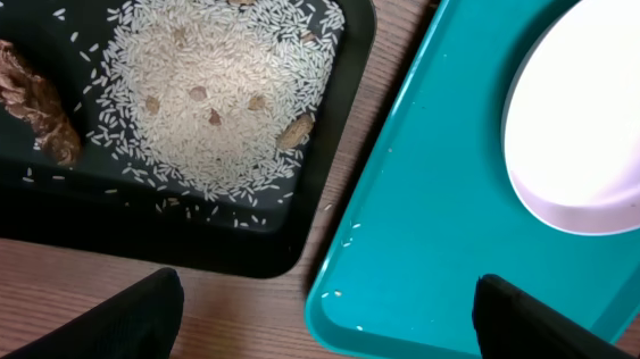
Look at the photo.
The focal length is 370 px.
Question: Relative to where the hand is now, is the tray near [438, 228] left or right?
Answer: right

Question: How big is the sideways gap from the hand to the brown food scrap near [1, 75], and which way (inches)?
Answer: left by 6.6

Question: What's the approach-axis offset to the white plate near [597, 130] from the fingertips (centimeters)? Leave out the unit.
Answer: 18.5

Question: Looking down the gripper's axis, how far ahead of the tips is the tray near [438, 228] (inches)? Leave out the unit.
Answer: 6.5

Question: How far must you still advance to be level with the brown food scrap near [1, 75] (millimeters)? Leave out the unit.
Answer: 117

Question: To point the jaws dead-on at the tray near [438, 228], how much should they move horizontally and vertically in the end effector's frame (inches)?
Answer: right by 3.4, down by 4.1

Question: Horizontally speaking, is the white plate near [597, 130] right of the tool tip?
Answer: yep

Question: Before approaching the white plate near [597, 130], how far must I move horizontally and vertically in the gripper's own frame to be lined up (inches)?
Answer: right by 7.9, down by 1.2

